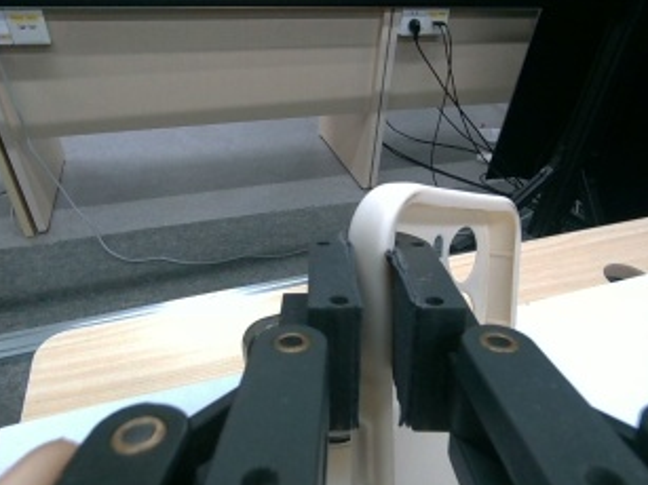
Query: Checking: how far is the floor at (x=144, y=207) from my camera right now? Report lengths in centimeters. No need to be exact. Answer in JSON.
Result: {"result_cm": 172}
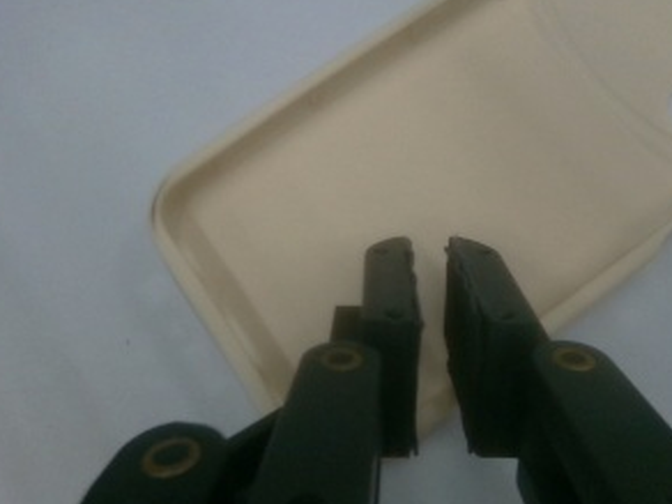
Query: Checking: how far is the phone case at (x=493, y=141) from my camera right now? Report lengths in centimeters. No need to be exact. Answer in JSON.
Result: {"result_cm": 12}
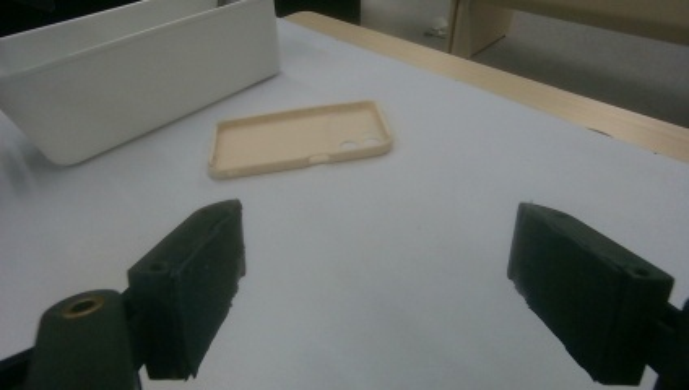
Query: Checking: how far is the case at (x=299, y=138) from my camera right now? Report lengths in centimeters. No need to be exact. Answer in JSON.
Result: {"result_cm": 34}
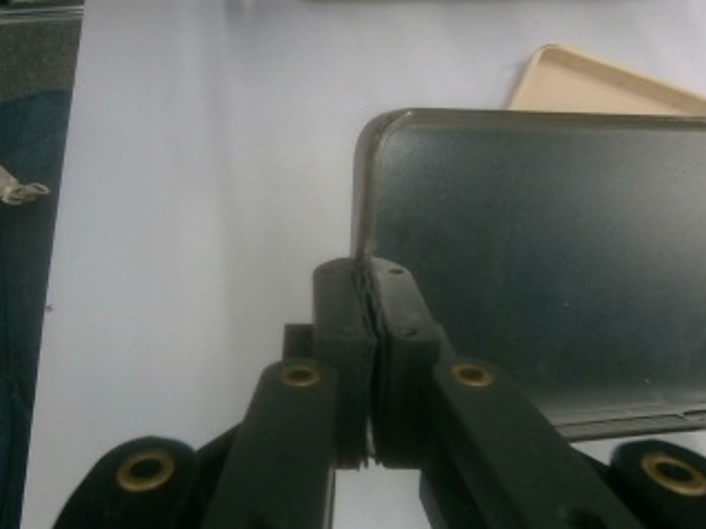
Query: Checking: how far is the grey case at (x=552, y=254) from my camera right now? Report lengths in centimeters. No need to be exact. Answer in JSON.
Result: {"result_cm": 14}
